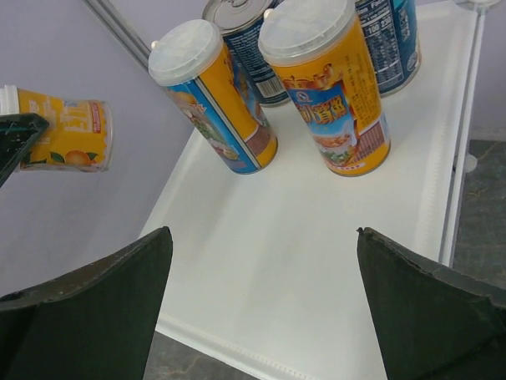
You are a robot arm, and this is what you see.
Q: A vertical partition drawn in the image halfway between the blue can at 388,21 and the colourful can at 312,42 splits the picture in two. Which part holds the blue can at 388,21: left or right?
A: right
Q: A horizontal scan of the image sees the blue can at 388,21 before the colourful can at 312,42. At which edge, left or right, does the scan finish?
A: left
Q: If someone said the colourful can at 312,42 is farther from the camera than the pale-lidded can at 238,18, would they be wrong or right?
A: wrong
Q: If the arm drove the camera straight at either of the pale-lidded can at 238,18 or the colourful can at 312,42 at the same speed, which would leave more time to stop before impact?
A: the pale-lidded can
